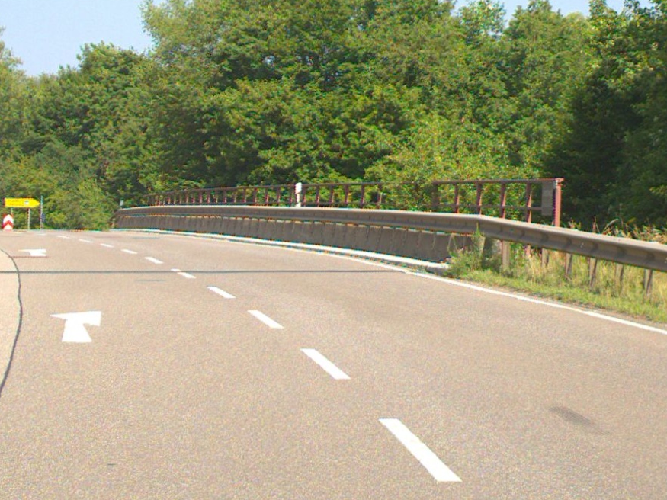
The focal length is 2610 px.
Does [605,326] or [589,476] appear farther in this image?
[605,326]

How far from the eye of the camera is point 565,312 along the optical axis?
2672cm

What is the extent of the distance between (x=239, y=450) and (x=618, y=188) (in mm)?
31493

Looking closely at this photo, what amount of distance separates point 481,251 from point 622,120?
8.30 meters

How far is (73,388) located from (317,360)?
2985 millimetres

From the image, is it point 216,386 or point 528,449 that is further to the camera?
point 216,386

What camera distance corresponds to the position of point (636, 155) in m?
44.0

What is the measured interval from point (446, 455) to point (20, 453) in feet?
7.19

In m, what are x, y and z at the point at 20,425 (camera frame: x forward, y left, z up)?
(14.75, 1.77, -0.98)

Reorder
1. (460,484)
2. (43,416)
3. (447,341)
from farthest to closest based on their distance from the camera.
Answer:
1. (447,341)
2. (43,416)
3. (460,484)

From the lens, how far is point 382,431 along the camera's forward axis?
14.6 metres

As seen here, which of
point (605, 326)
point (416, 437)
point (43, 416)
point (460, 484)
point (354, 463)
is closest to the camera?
point (460, 484)

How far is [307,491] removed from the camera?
12.1m

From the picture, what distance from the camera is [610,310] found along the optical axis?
2710 cm

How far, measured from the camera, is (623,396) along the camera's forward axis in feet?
55.4

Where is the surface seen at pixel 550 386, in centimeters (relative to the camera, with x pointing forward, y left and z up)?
(1761, -146, -91)

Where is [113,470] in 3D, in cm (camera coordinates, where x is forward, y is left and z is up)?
(1273, 107, -106)

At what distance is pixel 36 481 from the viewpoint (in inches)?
483

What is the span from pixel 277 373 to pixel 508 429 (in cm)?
394

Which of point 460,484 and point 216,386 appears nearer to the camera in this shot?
point 460,484

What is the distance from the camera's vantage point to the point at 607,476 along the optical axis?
12.6 metres

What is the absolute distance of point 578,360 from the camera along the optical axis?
2012 centimetres

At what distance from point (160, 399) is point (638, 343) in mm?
6718
